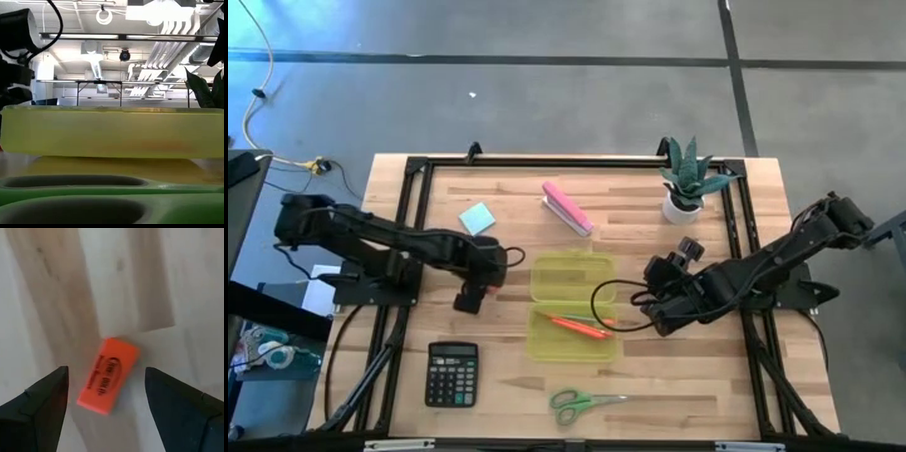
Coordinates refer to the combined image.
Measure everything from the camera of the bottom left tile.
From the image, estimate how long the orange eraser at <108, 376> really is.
It measures roughly 0.047m.
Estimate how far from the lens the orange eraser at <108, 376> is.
0.119m, roughly.
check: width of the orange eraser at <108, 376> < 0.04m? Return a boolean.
True
